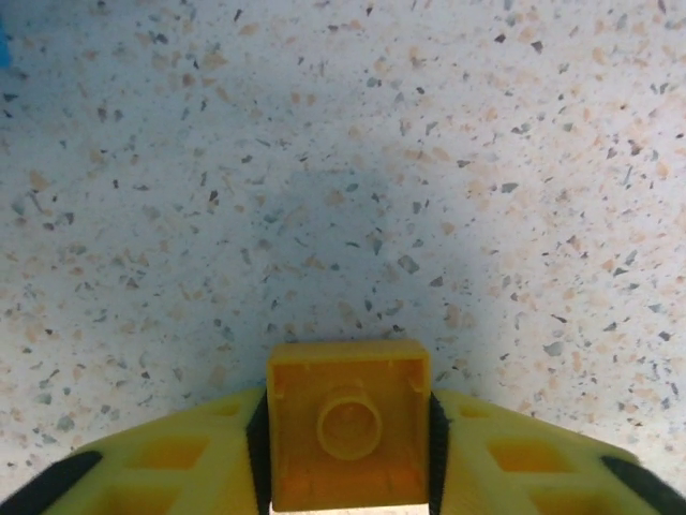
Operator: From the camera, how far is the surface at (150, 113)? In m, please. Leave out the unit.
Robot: 0.09
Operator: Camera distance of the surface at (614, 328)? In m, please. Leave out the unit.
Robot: 0.10
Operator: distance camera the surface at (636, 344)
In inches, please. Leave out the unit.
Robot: 4
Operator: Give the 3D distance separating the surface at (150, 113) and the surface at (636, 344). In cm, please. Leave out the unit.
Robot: 12
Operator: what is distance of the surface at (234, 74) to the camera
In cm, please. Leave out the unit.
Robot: 9
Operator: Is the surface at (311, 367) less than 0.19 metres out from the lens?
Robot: yes
